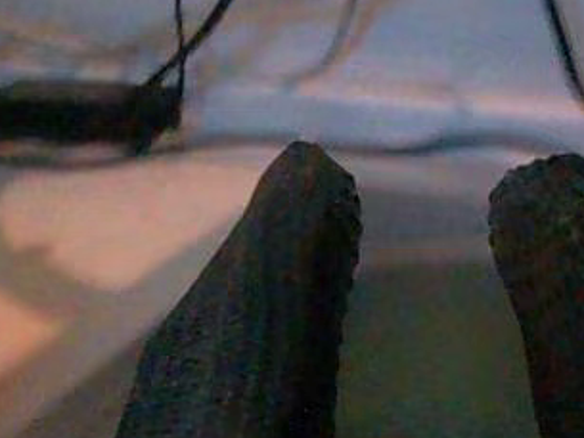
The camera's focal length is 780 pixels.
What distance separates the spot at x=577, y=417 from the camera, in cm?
7.0 cm.
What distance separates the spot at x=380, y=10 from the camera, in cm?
44.6 cm.
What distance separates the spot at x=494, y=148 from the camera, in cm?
44.0 cm.
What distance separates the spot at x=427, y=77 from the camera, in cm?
45.3 cm.
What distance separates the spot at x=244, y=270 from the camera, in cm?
7.7 cm.
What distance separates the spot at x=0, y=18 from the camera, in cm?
59.0 cm.
